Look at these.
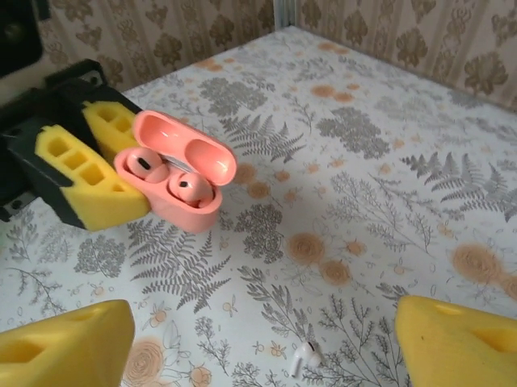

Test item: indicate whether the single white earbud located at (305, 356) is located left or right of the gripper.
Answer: right
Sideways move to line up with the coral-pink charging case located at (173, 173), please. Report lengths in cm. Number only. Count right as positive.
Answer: -4.6
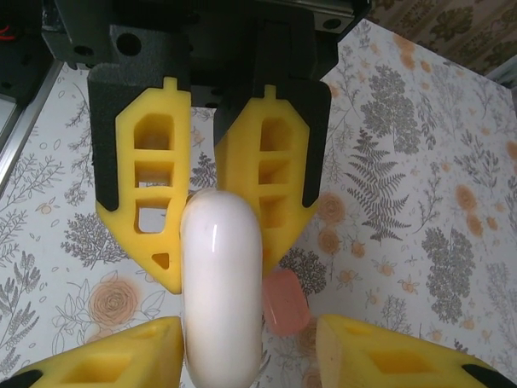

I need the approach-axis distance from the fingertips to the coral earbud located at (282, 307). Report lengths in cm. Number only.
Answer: 17.3
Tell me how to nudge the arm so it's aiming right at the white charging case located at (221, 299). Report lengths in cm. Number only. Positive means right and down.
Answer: (-0.8, -1.4)
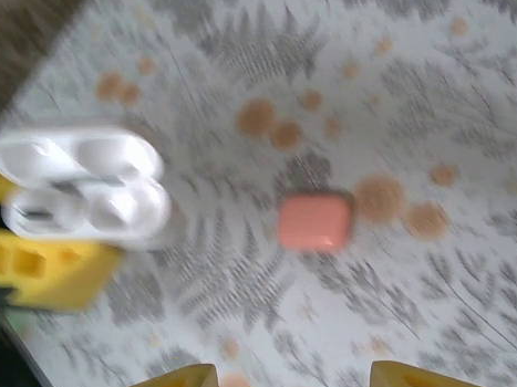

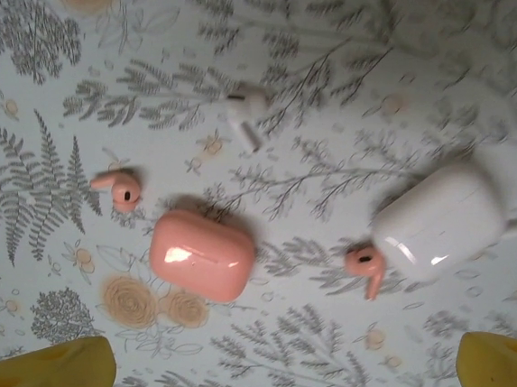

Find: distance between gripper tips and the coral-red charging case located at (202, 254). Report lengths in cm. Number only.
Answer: 10.8
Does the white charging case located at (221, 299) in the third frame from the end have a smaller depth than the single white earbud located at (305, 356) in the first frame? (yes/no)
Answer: yes
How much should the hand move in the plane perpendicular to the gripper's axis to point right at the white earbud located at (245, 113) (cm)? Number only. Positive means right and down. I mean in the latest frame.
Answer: (-1.8, -4.4)
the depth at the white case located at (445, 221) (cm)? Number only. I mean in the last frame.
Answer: 16.4
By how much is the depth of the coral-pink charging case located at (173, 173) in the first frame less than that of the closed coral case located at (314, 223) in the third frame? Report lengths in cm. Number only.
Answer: 17.0
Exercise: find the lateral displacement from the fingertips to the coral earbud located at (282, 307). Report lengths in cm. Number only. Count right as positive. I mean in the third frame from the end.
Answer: 3.3
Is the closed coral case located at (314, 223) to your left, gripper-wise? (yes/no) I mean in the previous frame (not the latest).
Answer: no
